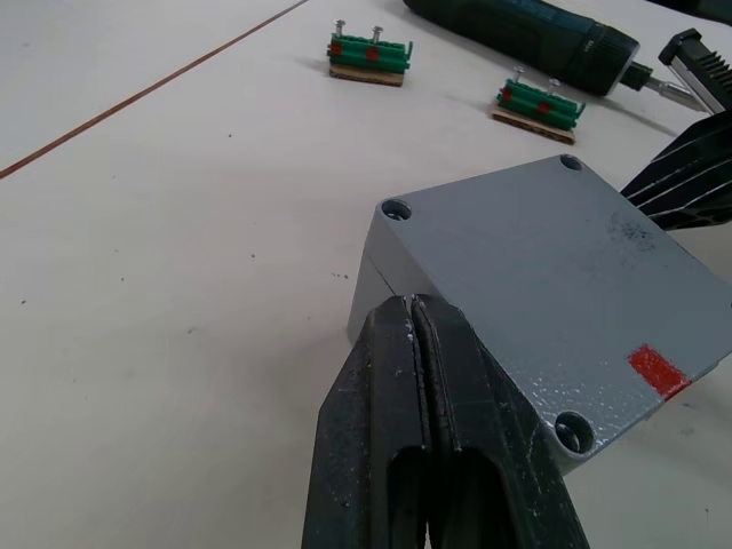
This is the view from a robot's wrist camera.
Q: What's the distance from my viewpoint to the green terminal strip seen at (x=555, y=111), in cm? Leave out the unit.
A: 25.0
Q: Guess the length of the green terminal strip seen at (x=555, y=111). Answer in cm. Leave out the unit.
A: 4.6
